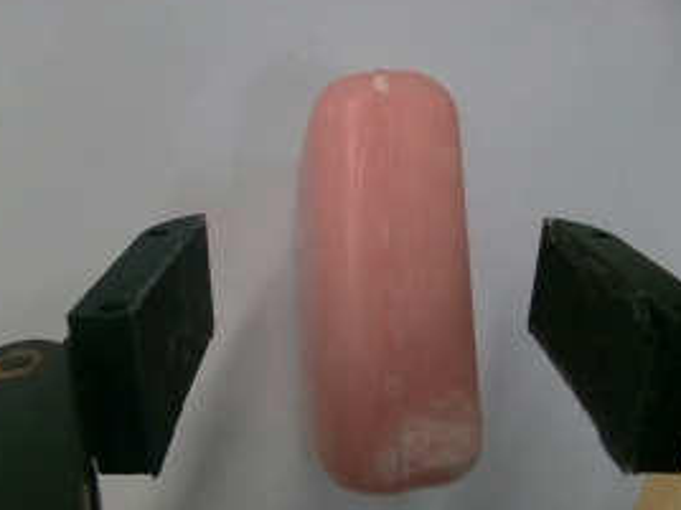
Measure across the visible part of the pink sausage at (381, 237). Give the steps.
True span ~ 7.5 cm
Endpoints: (369, 75), (401, 490)
Apparent span = sqrt((401 - 369)**2 + (490 - 75)**2) = 416 px
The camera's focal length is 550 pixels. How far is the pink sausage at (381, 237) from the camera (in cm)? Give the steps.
Distance from the camera = focal length * true span / apparent span = 550 * 7.5 / 416 = 9.9 cm
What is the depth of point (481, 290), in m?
0.16
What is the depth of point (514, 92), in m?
0.17
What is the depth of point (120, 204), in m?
0.15
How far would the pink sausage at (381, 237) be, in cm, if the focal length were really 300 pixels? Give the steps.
Distance from the camera = focal length * true span / apparent span = 300 * 7.5 / 416 = 5.4 cm
